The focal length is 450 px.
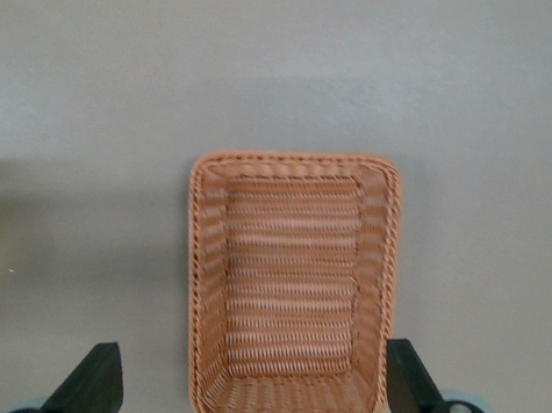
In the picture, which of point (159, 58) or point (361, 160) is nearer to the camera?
point (361, 160)

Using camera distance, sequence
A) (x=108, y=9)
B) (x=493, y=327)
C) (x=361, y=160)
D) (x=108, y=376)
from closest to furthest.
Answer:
(x=108, y=376) < (x=361, y=160) < (x=108, y=9) < (x=493, y=327)

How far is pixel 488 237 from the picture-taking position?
58.1 centimetres

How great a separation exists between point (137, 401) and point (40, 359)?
0.145 m

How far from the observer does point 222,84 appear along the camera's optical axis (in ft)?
1.836

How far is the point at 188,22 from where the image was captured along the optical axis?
548 mm

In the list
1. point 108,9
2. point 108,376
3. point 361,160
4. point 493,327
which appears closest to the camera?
point 108,376

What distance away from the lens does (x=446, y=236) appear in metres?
0.583

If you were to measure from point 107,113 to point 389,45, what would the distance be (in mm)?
366

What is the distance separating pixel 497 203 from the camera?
573 mm

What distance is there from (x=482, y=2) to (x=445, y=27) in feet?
0.175

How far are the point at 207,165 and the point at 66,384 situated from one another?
0.412 meters

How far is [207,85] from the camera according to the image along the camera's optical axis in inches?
22.05

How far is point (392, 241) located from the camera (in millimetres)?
521

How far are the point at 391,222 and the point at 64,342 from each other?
18.21 inches

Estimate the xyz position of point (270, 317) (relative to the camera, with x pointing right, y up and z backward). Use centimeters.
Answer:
(-0.8, -14.7, -60.6)

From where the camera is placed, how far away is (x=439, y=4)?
1.753ft

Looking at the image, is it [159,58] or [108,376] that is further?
[159,58]

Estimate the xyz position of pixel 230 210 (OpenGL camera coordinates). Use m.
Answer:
(-0.058, -0.005, -0.584)

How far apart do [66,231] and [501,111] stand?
582mm

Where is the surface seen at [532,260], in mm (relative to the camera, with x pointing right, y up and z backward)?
(337, -71, -584)

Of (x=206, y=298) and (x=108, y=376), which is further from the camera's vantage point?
(x=206, y=298)

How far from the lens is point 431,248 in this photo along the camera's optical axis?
58.7 centimetres
